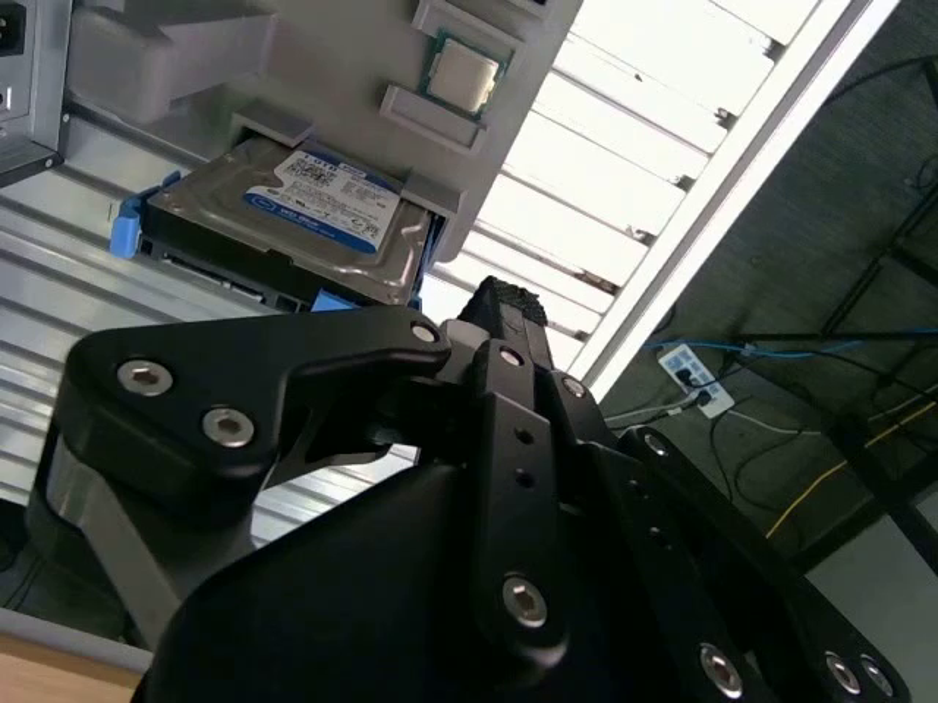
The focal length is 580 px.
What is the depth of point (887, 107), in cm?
107.9
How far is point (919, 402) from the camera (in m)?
1.400
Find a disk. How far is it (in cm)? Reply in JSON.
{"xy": [315, 211], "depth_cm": 25.7}
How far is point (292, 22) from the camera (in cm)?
30.6
